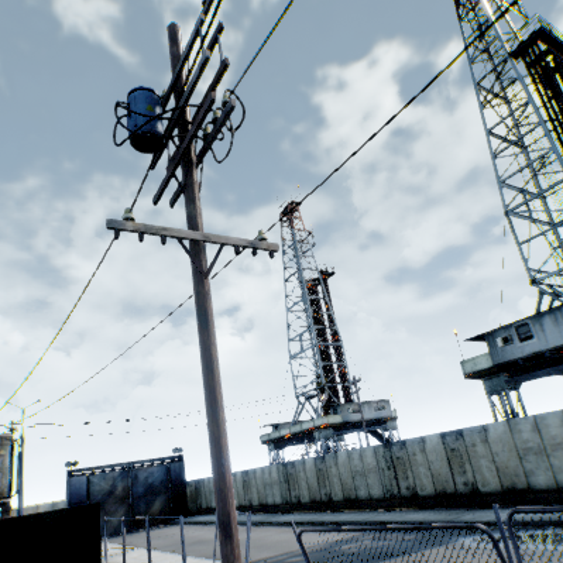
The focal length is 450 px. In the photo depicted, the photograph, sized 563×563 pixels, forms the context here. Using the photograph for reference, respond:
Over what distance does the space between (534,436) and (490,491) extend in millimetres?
3405

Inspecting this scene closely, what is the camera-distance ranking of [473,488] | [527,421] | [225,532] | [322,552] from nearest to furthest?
1. [225,532]
2. [322,552]
3. [527,421]
4. [473,488]

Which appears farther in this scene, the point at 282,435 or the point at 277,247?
the point at 282,435

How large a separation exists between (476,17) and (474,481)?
1262 inches

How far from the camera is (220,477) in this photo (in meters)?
4.79

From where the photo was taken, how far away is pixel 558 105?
27.3m

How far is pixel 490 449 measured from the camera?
63.9 ft

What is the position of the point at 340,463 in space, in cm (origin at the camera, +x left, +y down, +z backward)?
(-372, 1153, -2765)

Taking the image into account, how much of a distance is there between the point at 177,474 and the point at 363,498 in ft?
87.2

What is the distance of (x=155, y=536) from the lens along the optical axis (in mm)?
33096

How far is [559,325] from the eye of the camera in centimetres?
2095

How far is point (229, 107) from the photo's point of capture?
5.73m

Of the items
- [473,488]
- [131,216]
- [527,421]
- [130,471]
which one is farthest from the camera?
[130,471]

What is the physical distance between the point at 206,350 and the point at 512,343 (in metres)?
21.5

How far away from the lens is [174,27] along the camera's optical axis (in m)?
7.40

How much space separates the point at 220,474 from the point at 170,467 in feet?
150

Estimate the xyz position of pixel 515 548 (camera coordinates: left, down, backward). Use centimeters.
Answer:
(-279, 319, -514)

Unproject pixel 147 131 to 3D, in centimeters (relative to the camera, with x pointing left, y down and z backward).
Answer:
(192, -212, -667)

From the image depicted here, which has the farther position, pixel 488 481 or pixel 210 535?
pixel 210 535

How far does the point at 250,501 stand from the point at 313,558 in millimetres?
22435

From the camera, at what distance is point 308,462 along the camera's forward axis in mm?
30454

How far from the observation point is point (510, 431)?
1883cm

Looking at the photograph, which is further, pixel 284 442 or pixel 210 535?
pixel 284 442
